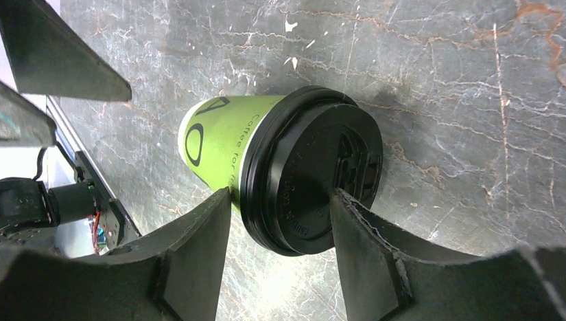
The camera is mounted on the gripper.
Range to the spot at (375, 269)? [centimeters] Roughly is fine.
Approx. 8 centimeters.

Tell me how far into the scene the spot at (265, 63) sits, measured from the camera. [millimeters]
Approx. 228 millimeters.

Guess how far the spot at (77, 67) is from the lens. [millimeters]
Approx. 199 millimeters.

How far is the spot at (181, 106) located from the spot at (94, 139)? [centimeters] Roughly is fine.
Approx. 29 centimeters.

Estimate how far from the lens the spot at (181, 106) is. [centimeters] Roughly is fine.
Approx. 31 centimeters.

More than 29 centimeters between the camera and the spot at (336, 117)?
No.

